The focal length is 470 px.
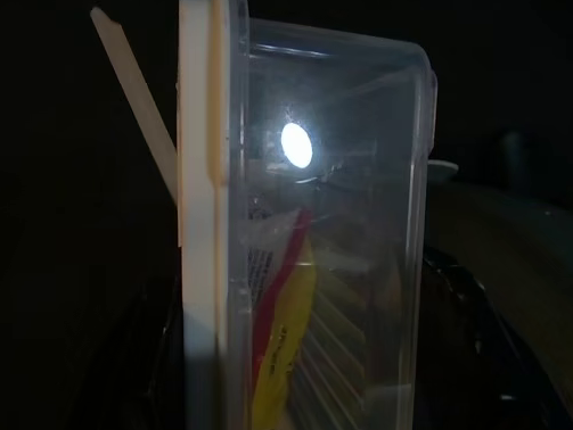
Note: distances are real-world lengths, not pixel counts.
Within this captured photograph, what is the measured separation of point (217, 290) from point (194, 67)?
4.0 cm

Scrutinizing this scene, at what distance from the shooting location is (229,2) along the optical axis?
81 millimetres

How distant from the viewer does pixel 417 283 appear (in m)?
0.096

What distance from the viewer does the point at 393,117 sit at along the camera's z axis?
4.09 inches

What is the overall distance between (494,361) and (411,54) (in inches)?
2.50

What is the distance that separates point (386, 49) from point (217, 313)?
66mm

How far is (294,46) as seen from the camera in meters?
0.099

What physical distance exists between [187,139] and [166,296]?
2.8cm

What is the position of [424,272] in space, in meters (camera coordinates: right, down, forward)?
(0.028, 0.012, 0.094)

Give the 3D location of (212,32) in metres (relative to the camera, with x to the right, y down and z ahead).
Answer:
(-0.013, -0.033, 0.083)

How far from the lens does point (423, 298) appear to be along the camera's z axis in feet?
0.311

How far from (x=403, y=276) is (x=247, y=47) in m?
0.057

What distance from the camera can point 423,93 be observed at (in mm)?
100

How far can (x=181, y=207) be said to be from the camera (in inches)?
3.22

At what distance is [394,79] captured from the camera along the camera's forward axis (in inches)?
4.02

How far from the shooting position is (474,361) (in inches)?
3.00

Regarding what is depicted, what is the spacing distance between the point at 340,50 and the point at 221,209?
0.046 meters

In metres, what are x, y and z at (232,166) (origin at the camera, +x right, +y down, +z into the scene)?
(-0.009, -0.008, 0.080)
